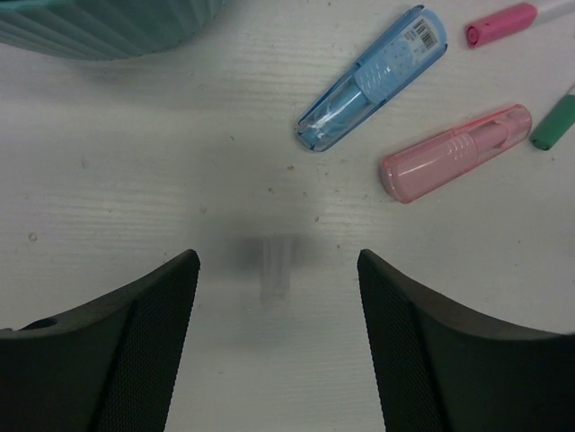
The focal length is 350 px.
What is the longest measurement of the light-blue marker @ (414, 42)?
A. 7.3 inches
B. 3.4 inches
B
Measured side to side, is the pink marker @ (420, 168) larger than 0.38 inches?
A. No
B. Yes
B
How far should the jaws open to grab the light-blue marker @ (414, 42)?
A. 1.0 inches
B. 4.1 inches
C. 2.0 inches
A
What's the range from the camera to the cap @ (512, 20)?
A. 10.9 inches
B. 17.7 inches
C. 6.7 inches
C
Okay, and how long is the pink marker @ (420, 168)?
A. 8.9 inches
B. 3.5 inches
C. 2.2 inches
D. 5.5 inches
B
